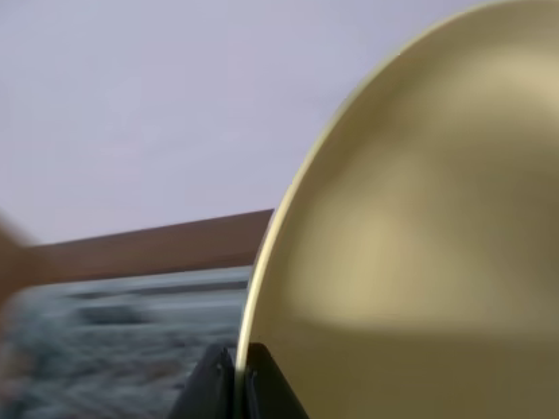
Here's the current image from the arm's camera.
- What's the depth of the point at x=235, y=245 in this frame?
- About 56.0 cm from the camera.
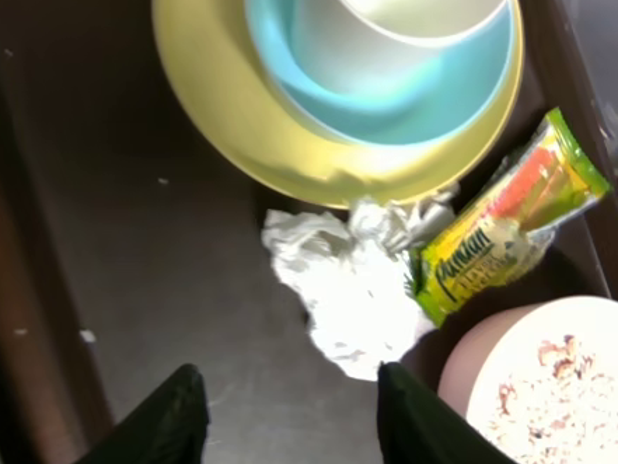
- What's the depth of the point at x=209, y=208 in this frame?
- About 21.7 cm from the camera.
